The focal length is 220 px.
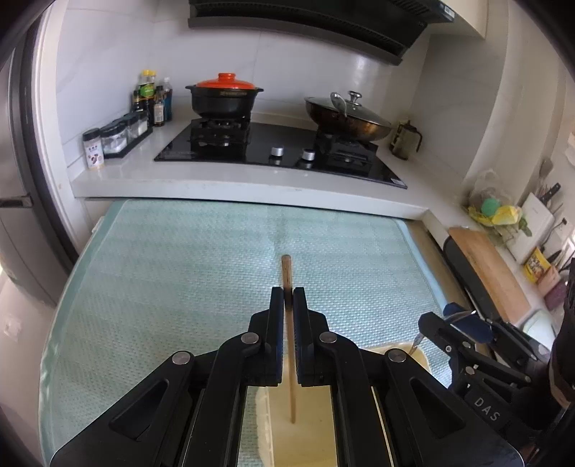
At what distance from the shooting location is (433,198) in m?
0.631

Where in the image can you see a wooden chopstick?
[286,273]

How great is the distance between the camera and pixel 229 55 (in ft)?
2.176

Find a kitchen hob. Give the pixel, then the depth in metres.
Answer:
[280,151], 0.568 metres

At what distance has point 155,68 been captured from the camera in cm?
62.3

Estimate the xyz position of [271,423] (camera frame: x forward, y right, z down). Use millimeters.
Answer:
(197, -17, 222)

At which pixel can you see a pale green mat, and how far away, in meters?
(173,273), 0.338 meters

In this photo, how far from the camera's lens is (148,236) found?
1.255ft

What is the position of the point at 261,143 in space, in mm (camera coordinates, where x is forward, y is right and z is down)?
(656, -77, -297)

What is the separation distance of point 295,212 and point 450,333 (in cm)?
42.5

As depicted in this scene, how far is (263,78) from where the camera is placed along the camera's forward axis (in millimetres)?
762

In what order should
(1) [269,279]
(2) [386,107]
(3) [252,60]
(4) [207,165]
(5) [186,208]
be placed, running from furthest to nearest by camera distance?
(2) [386,107]
(3) [252,60]
(4) [207,165]
(5) [186,208]
(1) [269,279]

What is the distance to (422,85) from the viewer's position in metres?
0.741

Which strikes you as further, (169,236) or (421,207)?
(421,207)

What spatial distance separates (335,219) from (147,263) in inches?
16.32

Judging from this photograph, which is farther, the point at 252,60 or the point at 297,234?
the point at 252,60

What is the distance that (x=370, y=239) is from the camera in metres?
0.496

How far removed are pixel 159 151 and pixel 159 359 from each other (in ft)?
1.820

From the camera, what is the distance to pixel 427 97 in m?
0.731

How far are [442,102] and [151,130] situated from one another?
1199 millimetres
